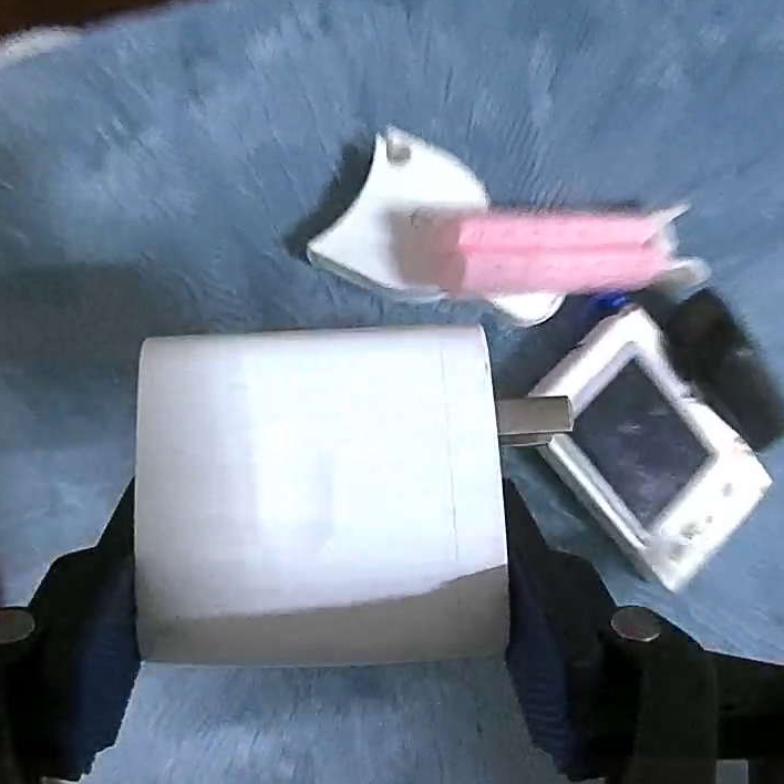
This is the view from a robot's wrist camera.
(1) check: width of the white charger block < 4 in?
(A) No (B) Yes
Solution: B
